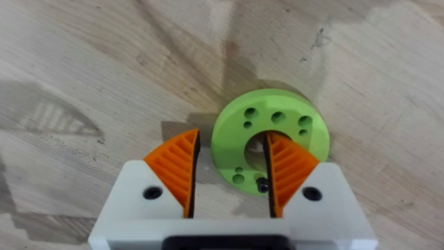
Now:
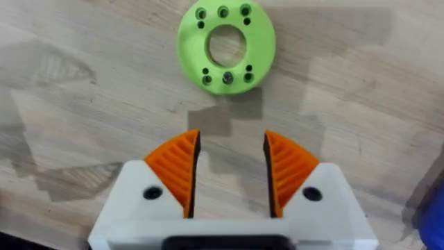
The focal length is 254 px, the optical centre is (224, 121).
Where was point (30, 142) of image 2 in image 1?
[10, 183]
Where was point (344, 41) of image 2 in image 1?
[398, 162]
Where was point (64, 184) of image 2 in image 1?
[46, 227]
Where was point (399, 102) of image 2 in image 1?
[427, 224]
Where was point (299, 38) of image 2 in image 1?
[352, 150]
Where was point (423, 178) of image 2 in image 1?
out of view
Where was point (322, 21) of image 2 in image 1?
[383, 140]
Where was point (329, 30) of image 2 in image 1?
[387, 149]
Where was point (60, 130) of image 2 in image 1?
[50, 179]
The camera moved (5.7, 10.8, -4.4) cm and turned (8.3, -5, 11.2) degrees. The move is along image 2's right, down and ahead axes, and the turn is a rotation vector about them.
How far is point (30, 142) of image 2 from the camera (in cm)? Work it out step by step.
Match in image 1: (10, 183)
Lens distortion: small
With the camera's turn undone = (10, 183) rotated by (-8.3, 5, -11.2) degrees = (54, 257)
Disparity in y = 257 - 142 = 115 px
Pixels from centre = 257 - 121 = 136 px
Depth = (focal length * move down - pixels from centre * move ahead) / disparity = (254 * 10.8 - 136 * (-4.4)) / 115 = (2743.2 - (-598.4)) / 115 = 3341.6 / 115 = 29.1 cm
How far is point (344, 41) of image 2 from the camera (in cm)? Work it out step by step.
Match in image 1: (398, 162)
Lens distortion: small
With the camera's turn undone = (398, 162) rotated by (-8.3, 5, -11.2) degrees = (447, 164)
Disparity in y = 164 - 41 = 123 px
Pixels from centre = 164 - 121 = 43 px
Depth = (focal length * move down - pixels from centre * move ahead) / disparity = (254 * 10.8 - 43 * (-4.4)) / 123 = (2743.2 - (-189.2)) / 123 = 2932.4 / 123 = 23.8 cm
